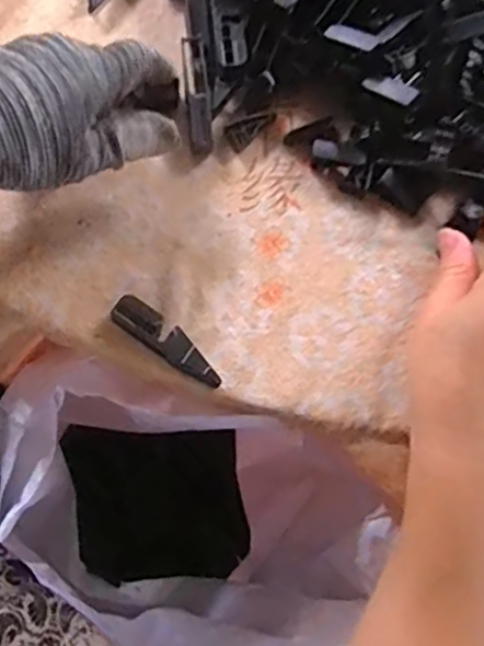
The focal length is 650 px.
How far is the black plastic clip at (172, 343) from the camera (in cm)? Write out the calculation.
Opposite edges: (114, 304), (221, 384)
True size ≈ 6.8 cm
Size in the image = √((221 − 114)² + (384 − 304)²) = 134 px
Distance = focal length × true size ÷ size in the image = 650 × 6.8 ÷ 134 = 33.0 cm
